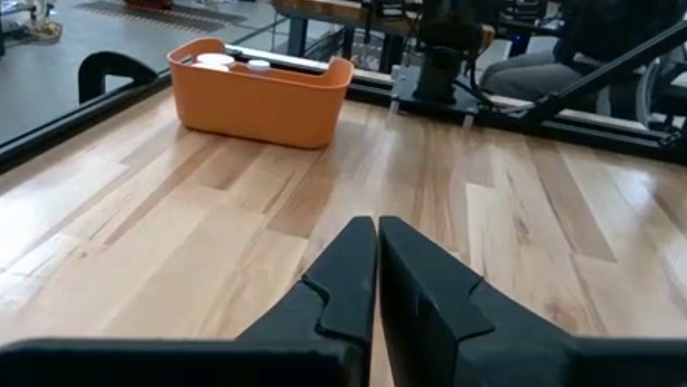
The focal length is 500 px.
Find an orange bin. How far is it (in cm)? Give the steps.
Pixel: (277, 106)
Edge pixels: (173, 79), (341, 106)
Apparent size = sqrt((341 - 173)**2 + (106 - 79)**2) = 170 px
Real size ~ 18.2 cm
Depth = focal length * real size / apparent size = 500 * 18.2 / 170 = 53.5 cm
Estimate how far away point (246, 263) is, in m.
0.37
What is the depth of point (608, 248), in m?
0.46
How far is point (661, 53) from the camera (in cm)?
63.2
